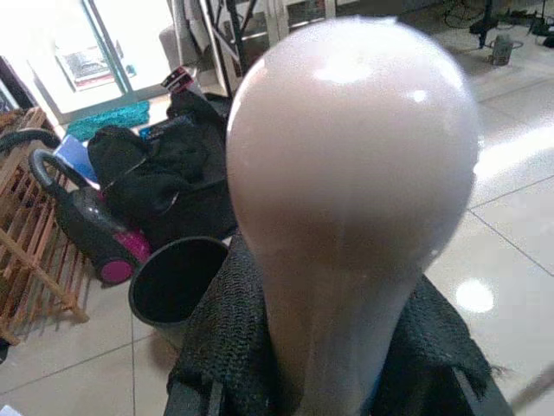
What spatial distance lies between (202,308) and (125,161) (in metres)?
1.089

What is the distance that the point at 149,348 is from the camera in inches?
37.49

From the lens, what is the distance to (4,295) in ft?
3.485

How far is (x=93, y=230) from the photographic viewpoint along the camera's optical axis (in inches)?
40.57

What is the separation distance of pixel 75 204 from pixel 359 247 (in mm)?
1149

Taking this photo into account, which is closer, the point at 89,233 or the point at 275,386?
the point at 275,386

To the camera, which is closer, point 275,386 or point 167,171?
point 275,386

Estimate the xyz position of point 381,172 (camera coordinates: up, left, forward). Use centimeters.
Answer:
(0.4, -1.3, 4.4)

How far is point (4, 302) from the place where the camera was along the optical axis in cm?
105.3

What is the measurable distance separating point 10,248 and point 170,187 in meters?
0.407

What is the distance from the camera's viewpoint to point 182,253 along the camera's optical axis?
2.956 feet

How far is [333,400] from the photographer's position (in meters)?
0.062

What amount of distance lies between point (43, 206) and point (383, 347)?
123.8 centimetres

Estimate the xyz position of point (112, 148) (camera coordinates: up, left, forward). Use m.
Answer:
(0.175, 0.521, 1.083)

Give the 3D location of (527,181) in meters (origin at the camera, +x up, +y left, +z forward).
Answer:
(0.079, -0.821, 1.166)

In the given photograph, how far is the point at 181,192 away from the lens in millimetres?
1042

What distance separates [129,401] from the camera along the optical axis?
0.860 m

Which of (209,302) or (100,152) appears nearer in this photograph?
(209,302)

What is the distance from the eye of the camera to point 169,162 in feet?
3.552

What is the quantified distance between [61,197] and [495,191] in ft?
4.440

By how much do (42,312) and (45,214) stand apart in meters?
0.315
